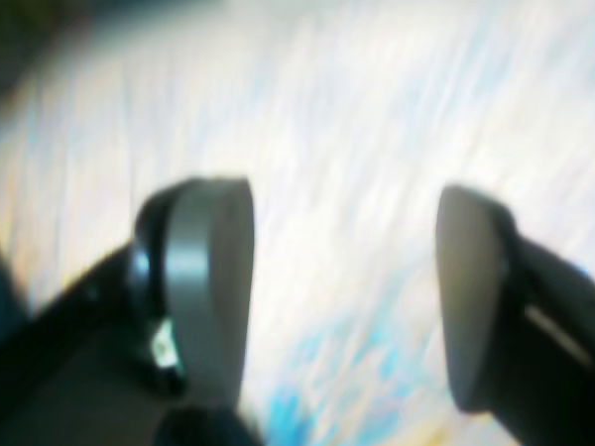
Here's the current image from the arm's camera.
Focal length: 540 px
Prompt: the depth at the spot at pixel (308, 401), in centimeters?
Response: The depth of the spot at pixel (308, 401) is 30.5cm.

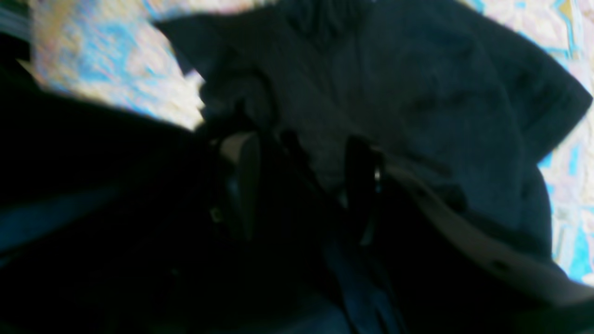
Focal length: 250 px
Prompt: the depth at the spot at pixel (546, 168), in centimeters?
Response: The depth of the spot at pixel (546, 168) is 14.7cm.

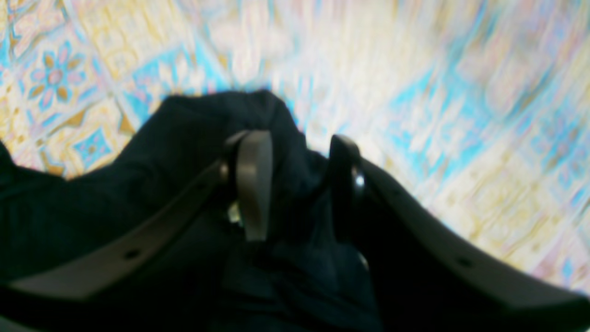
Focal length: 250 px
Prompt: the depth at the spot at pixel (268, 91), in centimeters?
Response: The depth of the spot at pixel (268, 91) is 22.5cm.

